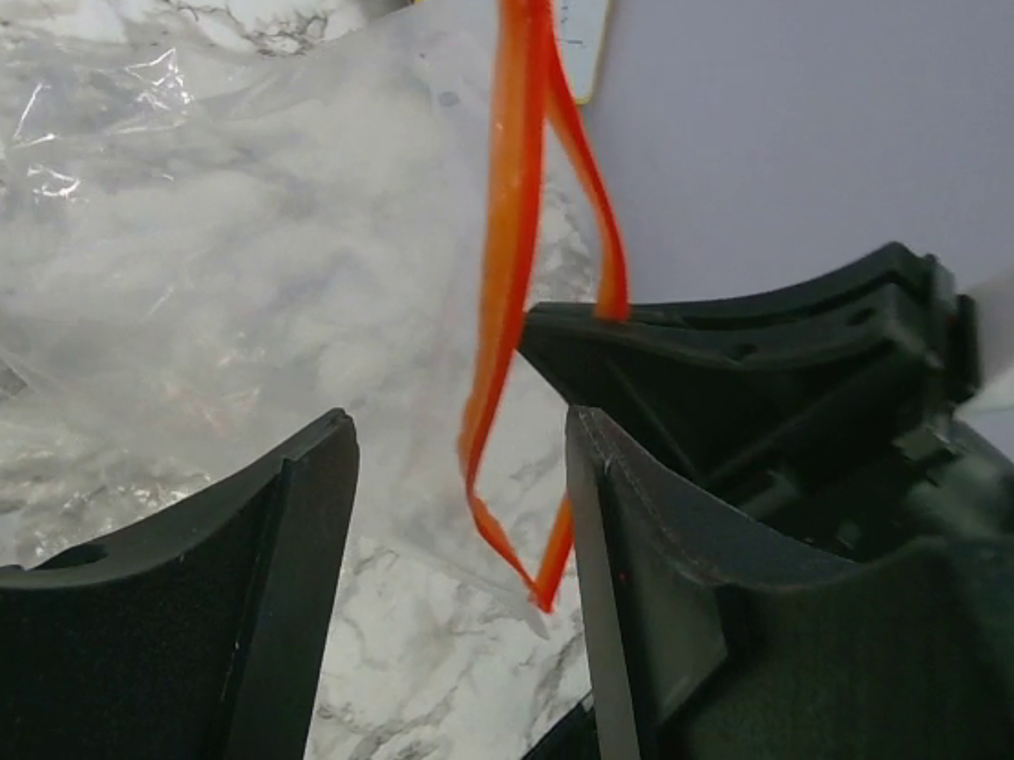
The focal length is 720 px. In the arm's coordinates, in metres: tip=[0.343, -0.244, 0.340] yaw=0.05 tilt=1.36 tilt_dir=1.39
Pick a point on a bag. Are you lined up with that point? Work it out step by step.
Bag: pixel (234, 249)
Going straight down, the gripper lands at: (9, 539)
Error right in the picture: about 0.090 m
Error up in the picture: about 0.195 m
Picture right, in the arm's axes = (cos(yaw), sin(yaw)) = (cos(0.05), sin(0.05)) = (0.999, 0.050)
Picture up, in the arm's axes = (-sin(yaw), cos(yaw)) = (-0.050, 0.999)
Move = error right * picture right + error up * picture up = 0.090 * (0.999, 0.050) + 0.195 * (-0.050, 0.999) = (0.080, 0.199) m
Target = tip + move = (0.343, -0.244) + (0.080, 0.199) = (0.423, -0.045) m
Length of the move = sqrt(0.080^2 + 0.199^2) = 0.214 m
Lined up (within 0.02 m)? 0.214 >= 0.02, so no
